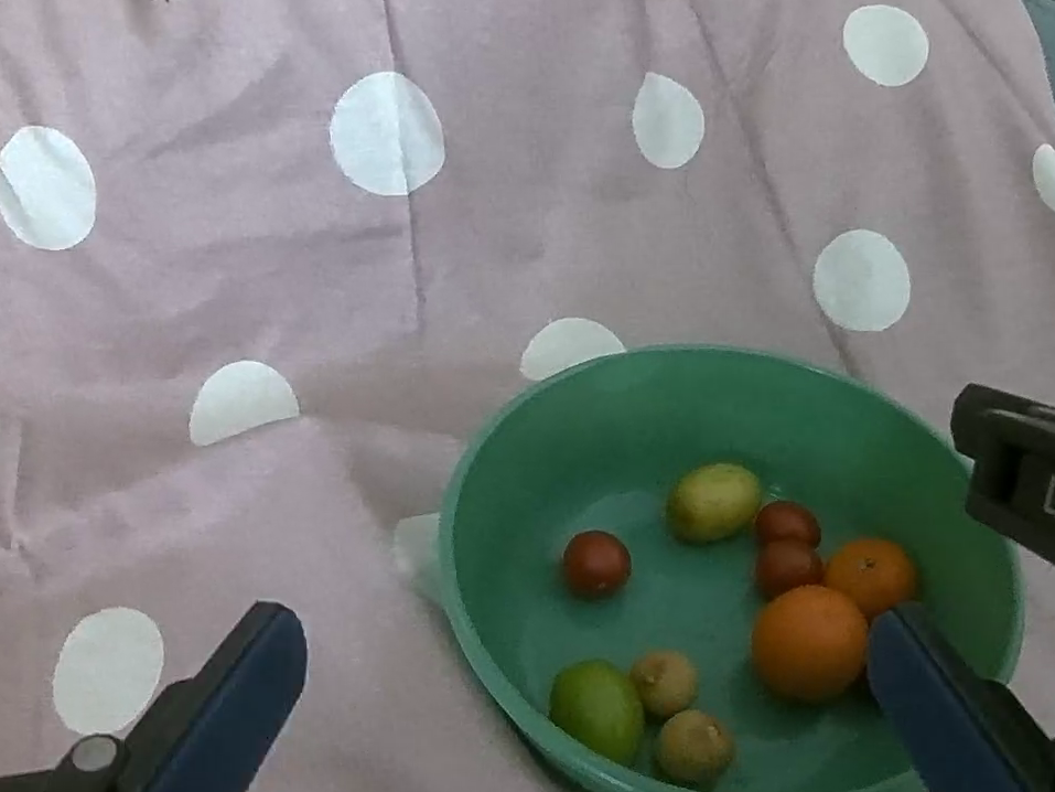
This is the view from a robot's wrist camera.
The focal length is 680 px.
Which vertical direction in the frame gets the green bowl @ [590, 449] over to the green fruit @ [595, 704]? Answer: down
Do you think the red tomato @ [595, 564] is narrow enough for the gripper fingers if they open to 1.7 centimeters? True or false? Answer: false
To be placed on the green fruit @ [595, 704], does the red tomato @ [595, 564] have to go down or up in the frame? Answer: down
